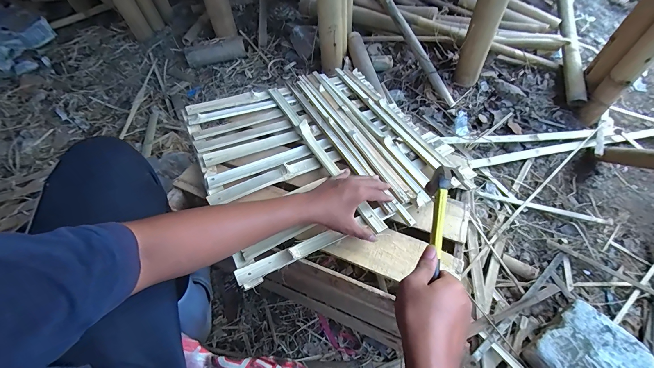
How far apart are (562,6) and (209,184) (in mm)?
1696

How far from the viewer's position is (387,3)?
1203mm

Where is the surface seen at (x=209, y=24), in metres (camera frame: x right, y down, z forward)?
(-0.549, -0.746, 1.392)

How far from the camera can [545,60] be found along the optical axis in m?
1.264

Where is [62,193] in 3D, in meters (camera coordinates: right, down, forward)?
(-0.409, 0.014, 0.460)

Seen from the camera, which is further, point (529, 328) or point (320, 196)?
point (529, 328)

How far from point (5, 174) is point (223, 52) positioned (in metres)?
0.893

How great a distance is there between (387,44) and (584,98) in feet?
2.569

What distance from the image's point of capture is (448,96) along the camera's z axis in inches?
47.57

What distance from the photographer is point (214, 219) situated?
1.366 ft

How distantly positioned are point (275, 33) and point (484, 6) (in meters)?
0.903

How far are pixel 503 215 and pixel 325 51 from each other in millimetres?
888

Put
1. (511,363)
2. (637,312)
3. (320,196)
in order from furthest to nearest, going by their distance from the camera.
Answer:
(637,312), (511,363), (320,196)

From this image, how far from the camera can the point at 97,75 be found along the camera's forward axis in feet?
4.355

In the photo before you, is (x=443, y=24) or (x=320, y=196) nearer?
(x=320, y=196)

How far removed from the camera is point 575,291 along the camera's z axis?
82.4 centimetres

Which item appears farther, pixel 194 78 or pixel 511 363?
pixel 194 78

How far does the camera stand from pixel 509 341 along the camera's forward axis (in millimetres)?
755

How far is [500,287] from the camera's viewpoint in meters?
0.844

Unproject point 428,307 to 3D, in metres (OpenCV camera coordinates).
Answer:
(0.103, 0.125, 0.302)

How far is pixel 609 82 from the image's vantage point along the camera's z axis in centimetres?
101.2

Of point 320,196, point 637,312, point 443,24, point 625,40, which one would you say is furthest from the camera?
point 443,24

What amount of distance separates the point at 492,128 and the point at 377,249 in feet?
2.790
